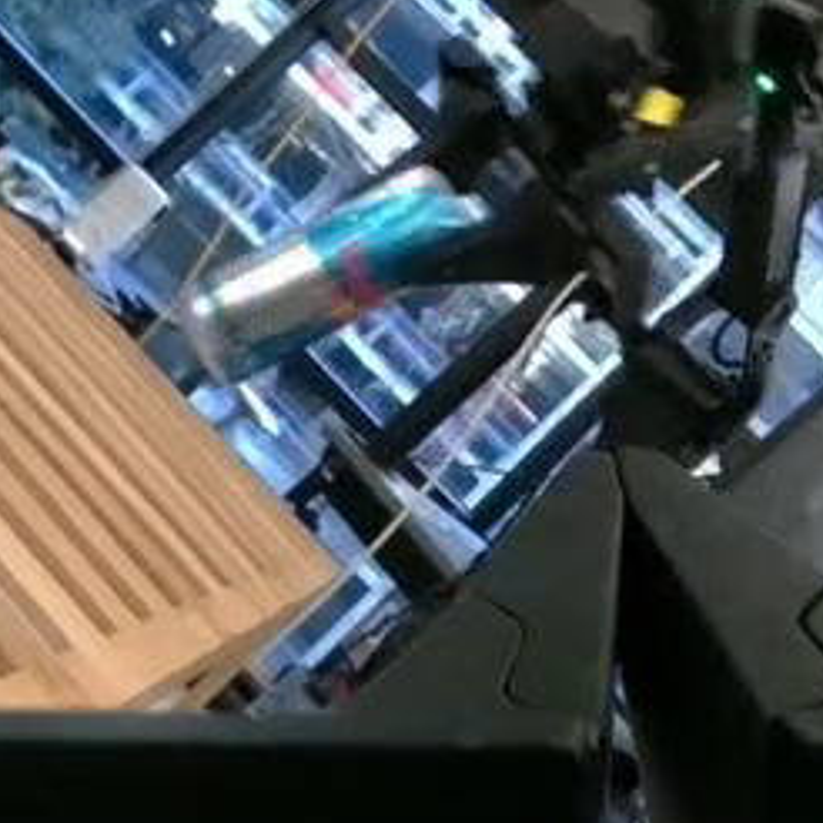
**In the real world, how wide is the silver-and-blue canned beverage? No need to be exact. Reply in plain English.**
The silver-and-blue canned beverage has a width of 0.05 meters.

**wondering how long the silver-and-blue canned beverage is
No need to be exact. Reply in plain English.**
In the real world, the longest dimension of the silver-and-blue canned beverage is about 0.14 meters.

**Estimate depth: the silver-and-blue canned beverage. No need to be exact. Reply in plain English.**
In this image, the depth of the silver-and-blue canned beverage is roughly 0.50 meters.

